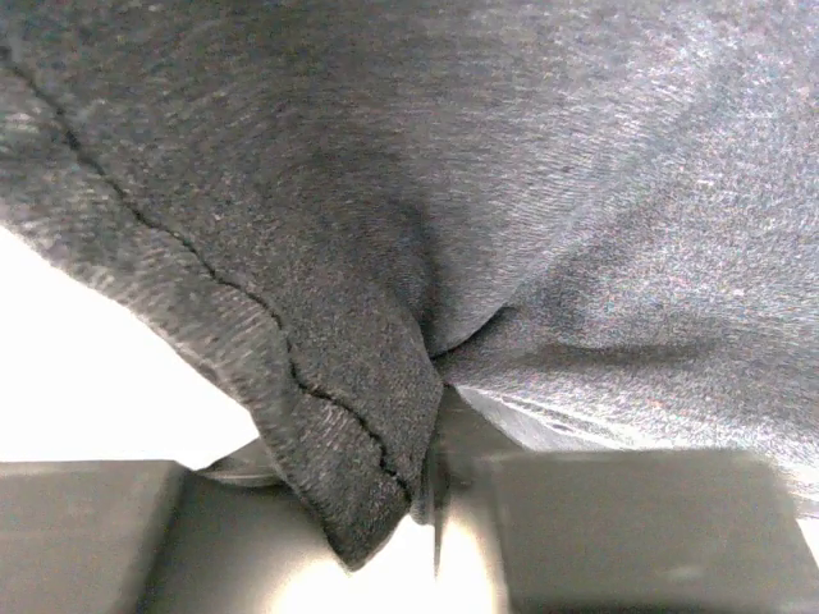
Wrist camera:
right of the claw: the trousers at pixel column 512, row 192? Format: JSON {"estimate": true}
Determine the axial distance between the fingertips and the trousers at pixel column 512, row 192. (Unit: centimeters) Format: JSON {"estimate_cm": 0.7}
